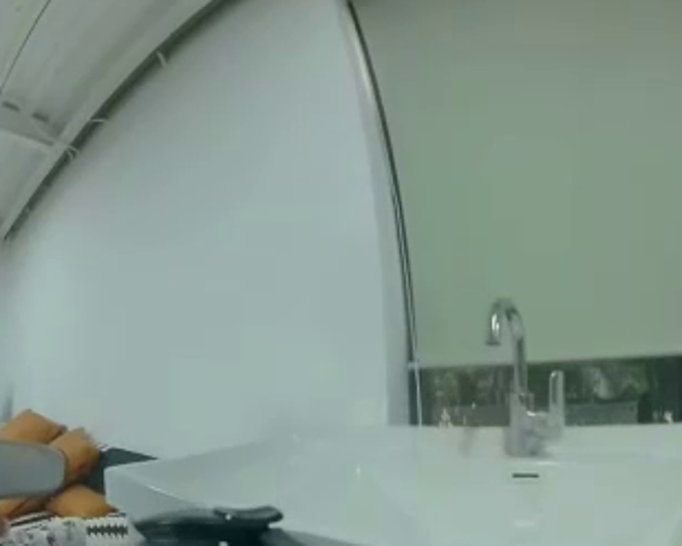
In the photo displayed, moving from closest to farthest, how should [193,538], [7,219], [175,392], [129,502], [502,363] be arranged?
[193,538], [129,502], [502,363], [175,392], [7,219]

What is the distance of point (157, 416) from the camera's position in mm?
955

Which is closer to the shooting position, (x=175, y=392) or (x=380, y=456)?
(x=380, y=456)

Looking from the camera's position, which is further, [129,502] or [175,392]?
[175,392]

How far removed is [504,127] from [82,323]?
6.321 feet

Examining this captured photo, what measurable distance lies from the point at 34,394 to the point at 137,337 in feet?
4.714

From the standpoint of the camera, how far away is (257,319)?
892mm

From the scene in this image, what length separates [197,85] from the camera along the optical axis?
1.395 meters

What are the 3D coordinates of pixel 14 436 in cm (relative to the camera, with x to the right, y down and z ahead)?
(-161.1, 73.8, 99.5)

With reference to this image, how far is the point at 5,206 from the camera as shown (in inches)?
95.35

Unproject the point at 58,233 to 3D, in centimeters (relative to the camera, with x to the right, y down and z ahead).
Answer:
(-190.3, -39.8, 182.5)

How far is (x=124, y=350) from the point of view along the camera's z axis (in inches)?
44.63

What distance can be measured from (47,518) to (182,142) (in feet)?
5.269

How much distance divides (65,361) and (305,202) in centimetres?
160.2

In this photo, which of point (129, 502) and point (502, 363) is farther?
point (502, 363)

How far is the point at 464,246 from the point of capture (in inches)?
35.49

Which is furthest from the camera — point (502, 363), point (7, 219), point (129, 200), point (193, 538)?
point (7, 219)

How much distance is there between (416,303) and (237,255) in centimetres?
53.3

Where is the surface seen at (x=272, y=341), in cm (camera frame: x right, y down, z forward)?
(-17.6, 17.7, 85.1)

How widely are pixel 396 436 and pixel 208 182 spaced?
1.027 metres

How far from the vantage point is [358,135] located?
93.1 centimetres

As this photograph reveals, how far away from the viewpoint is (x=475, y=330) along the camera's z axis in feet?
2.719

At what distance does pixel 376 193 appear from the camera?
879 mm
